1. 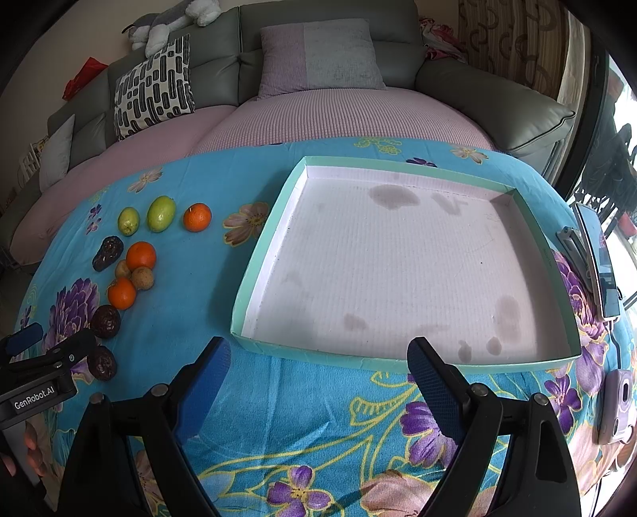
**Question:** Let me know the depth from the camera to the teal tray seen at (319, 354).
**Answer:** roughly 5.4 in

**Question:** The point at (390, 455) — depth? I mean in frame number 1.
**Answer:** roughly 4.7 in

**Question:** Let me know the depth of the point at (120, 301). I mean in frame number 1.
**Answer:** roughly 7.5 in

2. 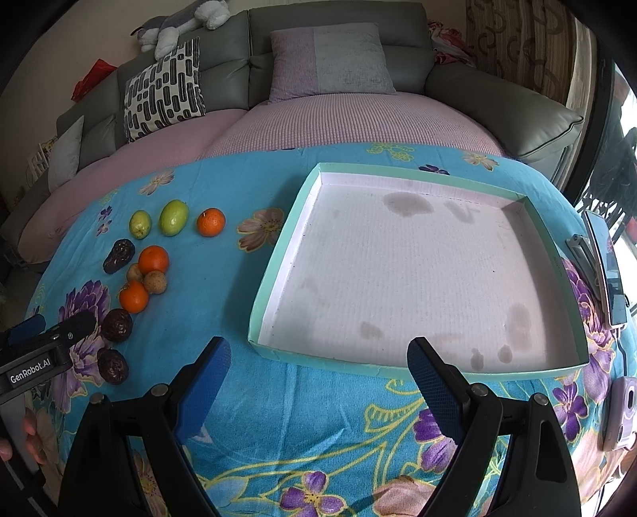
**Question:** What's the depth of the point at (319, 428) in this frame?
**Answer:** roughly 5.5 in

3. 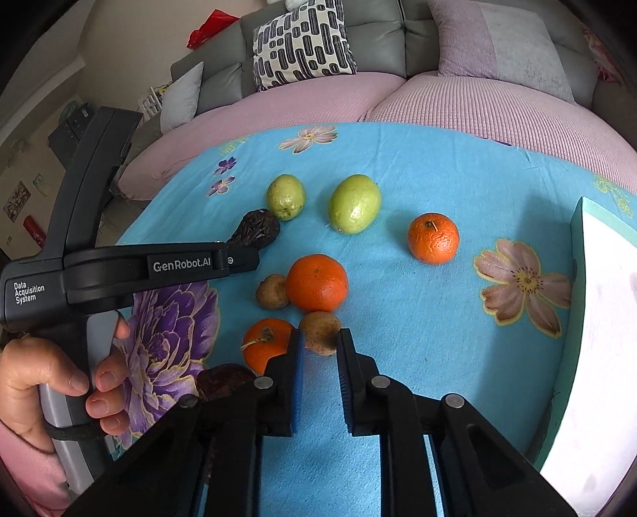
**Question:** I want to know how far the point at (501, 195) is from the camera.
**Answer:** roughly 6.4 in

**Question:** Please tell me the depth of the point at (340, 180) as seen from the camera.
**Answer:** roughly 9.0 in

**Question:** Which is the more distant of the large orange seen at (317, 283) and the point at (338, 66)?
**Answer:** the point at (338, 66)

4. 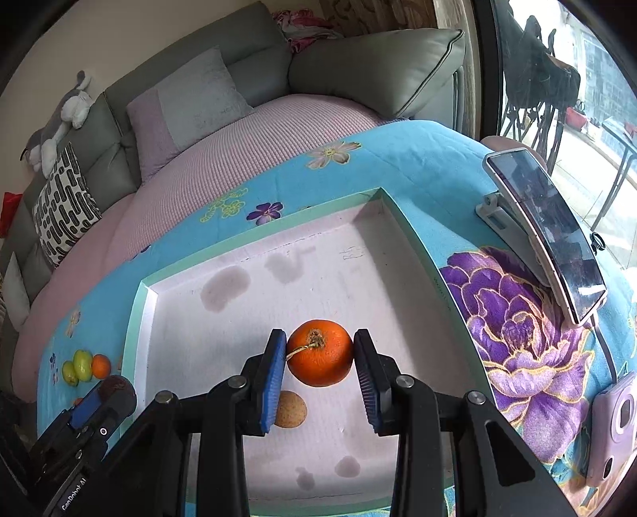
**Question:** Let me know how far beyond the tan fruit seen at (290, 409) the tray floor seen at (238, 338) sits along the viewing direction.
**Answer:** roughly 2.5 in

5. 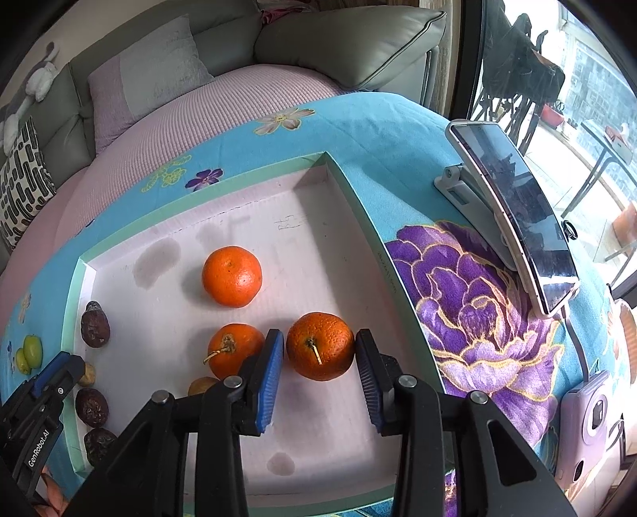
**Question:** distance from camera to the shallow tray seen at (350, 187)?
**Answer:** roughly 6.2 in

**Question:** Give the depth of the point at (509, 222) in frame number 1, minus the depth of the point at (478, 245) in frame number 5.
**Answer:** 3.2 in

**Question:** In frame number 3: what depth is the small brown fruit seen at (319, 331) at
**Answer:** roughly 5.1 in

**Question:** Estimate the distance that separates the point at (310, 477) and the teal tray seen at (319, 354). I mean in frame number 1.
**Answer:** roughly 3.4 in

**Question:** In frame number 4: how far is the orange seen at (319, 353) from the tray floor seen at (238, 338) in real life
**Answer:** roughly 4.4 in

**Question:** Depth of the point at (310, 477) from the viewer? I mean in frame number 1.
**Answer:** roughly 4.6 in

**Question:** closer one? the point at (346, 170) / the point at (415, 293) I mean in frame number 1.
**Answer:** the point at (415, 293)

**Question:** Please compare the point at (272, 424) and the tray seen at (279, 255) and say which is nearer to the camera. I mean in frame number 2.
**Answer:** the point at (272, 424)

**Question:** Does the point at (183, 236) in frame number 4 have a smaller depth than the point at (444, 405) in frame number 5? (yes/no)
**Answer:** no

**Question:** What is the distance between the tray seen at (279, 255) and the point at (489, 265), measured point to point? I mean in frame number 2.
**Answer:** roughly 8.0 in

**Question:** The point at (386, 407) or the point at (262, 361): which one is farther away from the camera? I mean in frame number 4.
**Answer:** the point at (262, 361)

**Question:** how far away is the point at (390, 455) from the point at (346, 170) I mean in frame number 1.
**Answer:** roughly 11.4 in

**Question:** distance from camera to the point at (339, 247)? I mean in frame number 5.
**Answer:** roughly 6.7 in

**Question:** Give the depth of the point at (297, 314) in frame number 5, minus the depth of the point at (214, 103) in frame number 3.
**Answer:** -32.3 in

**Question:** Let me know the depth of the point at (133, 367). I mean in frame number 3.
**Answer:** roughly 6.6 in

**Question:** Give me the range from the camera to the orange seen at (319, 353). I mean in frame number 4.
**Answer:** roughly 4.2 in

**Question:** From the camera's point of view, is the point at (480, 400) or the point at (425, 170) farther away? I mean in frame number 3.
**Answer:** the point at (425, 170)

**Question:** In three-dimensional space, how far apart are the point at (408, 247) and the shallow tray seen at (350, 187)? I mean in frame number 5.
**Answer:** roughly 2.3 in

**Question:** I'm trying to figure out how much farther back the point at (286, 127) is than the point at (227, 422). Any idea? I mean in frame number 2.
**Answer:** roughly 12.1 in

